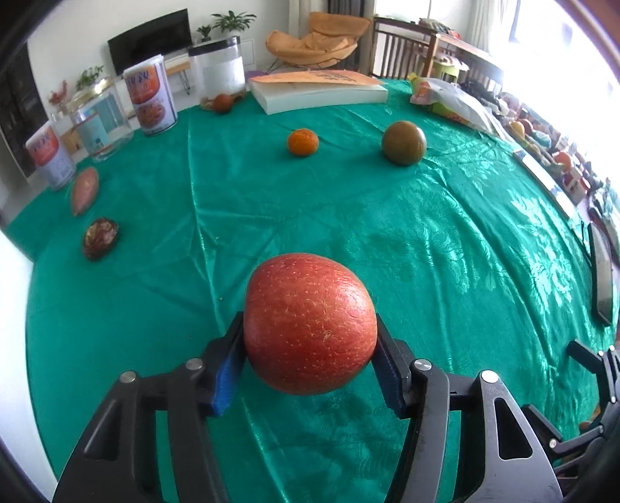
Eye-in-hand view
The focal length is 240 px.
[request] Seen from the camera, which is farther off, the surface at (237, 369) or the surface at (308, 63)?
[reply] surface at (308, 63)
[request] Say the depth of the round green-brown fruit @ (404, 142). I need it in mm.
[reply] 206
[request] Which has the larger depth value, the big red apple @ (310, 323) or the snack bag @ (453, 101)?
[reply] snack bag
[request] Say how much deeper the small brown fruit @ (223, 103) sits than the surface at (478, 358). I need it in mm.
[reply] 159
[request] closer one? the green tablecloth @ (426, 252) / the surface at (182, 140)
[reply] green tablecloth @ (426, 252)
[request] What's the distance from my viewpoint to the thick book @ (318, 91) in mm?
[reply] 287
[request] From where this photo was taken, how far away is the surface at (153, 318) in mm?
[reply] 140
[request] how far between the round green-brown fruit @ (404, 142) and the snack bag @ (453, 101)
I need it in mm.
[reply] 231
